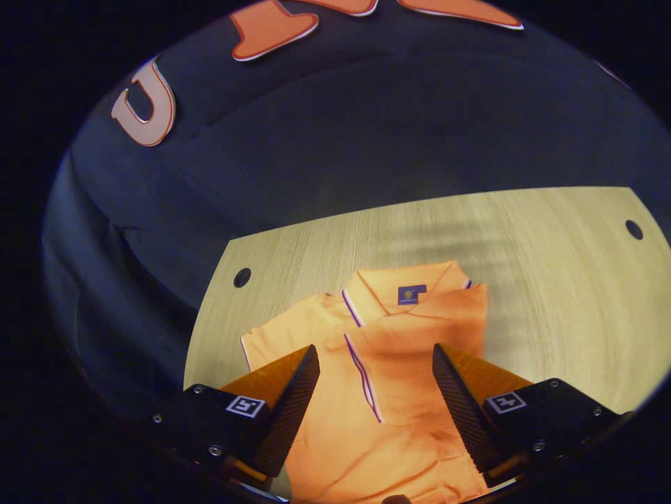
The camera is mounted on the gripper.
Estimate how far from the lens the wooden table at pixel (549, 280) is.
About 196mm from the camera.
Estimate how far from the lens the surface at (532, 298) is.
About 197mm from the camera.
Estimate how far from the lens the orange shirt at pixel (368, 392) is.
About 205mm from the camera.
